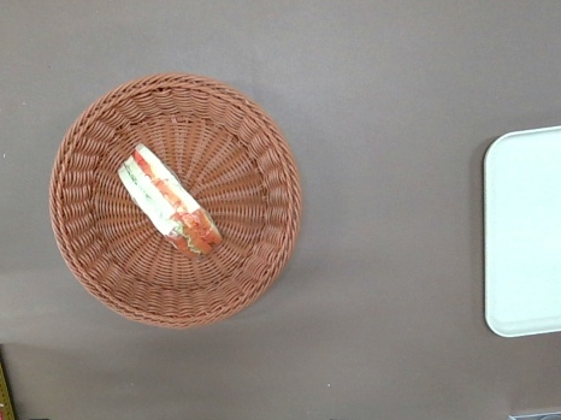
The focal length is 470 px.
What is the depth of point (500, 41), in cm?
54.8
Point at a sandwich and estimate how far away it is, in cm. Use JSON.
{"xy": [166, 200], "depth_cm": 48.9}
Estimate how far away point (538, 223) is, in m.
0.594
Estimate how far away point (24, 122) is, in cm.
57.7
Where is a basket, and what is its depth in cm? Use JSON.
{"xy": [106, 273], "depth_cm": 58.5}
